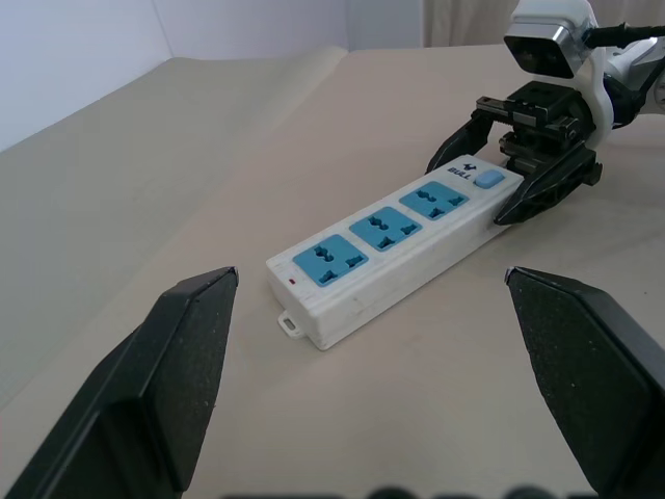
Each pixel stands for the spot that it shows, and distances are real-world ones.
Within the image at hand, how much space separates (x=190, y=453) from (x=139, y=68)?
81.0 centimetres

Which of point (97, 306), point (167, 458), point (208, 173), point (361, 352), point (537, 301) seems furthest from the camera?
point (208, 173)

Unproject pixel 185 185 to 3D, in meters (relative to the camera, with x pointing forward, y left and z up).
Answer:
(0.473, 0.171, 0.074)

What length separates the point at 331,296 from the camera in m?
0.239

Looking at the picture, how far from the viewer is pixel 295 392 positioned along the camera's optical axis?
0.795ft

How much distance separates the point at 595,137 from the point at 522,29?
0.307 ft

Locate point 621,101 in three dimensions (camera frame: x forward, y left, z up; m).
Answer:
(0.284, -0.201, 0.104)

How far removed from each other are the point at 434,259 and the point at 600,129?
14.9 centimetres

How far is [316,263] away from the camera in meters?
0.260

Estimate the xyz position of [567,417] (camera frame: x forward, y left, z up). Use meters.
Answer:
(0.078, -0.045, -0.032)

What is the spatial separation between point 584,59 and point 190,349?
0.297m

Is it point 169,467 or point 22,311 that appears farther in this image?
point 22,311

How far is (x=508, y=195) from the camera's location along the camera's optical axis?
0.283m

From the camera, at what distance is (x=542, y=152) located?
0.299m

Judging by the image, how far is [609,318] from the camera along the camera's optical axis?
7.0 centimetres

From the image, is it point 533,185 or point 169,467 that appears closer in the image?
point 169,467

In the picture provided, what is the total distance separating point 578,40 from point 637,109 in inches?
3.48

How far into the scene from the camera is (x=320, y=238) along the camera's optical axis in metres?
0.279

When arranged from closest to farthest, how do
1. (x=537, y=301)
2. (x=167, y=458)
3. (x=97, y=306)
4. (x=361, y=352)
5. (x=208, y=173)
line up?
1. (x=167, y=458)
2. (x=537, y=301)
3. (x=361, y=352)
4. (x=97, y=306)
5. (x=208, y=173)

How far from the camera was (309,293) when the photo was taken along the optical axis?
0.243 m

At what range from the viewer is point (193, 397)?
7.3cm

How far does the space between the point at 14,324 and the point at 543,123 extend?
0.439 metres
